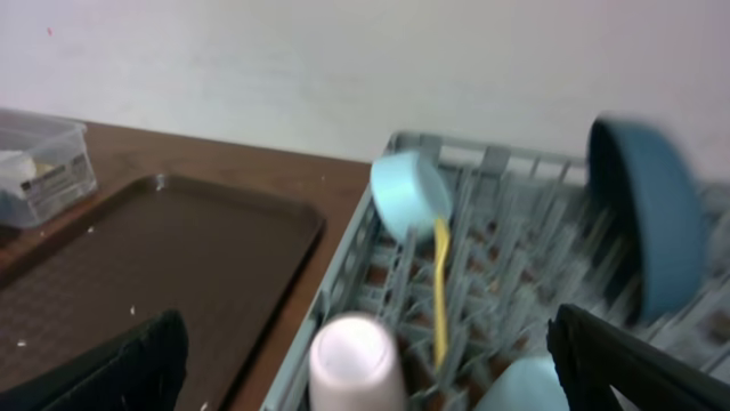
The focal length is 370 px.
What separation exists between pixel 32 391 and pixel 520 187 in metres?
0.547

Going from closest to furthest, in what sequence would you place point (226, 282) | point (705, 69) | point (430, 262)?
1. point (226, 282)
2. point (430, 262)
3. point (705, 69)

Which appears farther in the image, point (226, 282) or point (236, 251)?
point (236, 251)

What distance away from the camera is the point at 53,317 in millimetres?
360

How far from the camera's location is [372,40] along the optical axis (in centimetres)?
54.9

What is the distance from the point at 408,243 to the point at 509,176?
8.73 inches

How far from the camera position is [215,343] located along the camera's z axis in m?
0.349

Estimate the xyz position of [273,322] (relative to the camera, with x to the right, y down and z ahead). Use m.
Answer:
(-0.089, 0.119, 0.372)

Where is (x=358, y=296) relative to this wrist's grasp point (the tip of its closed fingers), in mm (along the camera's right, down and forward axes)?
(-3, 63, 296)

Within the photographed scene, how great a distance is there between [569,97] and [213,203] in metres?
0.540

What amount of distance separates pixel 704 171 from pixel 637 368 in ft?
2.218

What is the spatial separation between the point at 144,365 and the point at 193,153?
25.22 inches

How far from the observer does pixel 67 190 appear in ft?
1.617

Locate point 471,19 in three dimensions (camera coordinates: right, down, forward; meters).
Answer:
(0.153, -0.255, 0.510)

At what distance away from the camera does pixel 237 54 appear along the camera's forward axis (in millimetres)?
600

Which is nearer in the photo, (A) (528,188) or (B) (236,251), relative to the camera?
(B) (236,251)

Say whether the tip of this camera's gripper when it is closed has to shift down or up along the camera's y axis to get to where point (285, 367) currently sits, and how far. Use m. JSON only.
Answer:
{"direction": "down", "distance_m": 0.068}

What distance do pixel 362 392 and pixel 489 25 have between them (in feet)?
1.618

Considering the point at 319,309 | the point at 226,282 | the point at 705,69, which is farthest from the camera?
the point at 705,69

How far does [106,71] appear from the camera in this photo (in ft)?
2.190

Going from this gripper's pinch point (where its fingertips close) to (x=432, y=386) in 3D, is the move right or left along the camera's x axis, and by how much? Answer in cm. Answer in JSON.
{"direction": "right", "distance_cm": 6.2}

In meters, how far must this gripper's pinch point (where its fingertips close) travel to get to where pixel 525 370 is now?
0.180

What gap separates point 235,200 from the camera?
1.777 ft

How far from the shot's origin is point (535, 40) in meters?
0.507

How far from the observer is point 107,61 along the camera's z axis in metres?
0.657

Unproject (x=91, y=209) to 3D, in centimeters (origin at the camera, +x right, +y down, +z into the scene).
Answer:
(-35.6, 0.7, 48.4)
